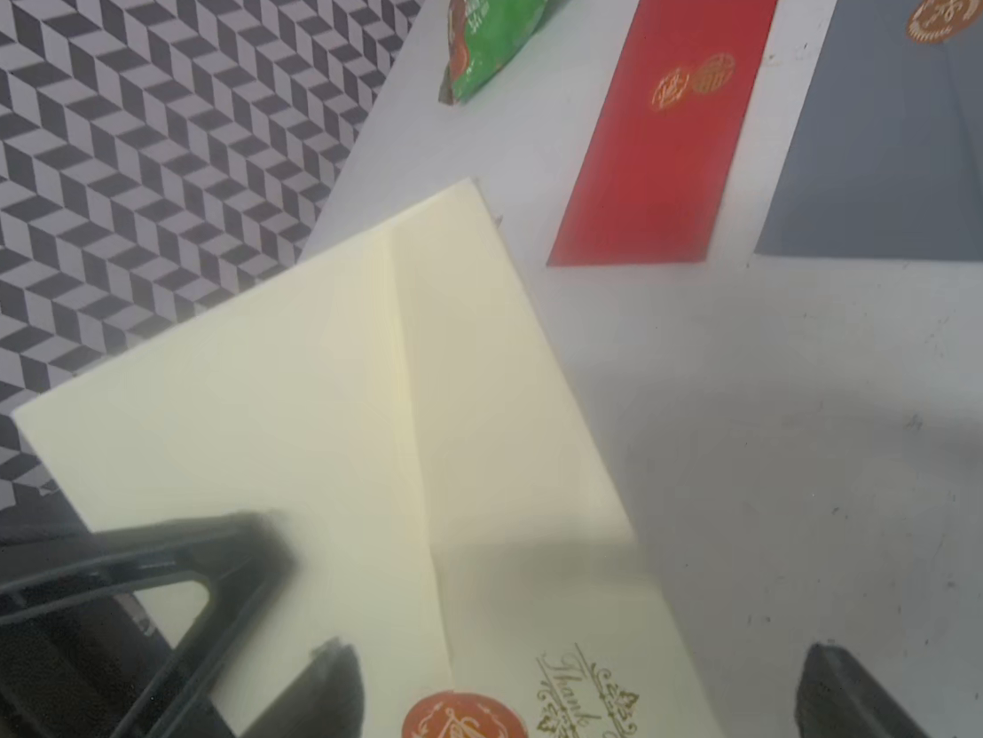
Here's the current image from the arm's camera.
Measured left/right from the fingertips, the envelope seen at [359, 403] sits 4 cm to the left.
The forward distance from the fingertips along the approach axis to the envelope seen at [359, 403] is 4 cm.
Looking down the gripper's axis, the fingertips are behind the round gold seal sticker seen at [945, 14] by 22 cm.
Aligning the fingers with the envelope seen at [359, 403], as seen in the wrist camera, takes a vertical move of 2 cm up.
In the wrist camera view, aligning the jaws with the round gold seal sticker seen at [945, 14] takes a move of 17 cm to the right and 9 cm up.
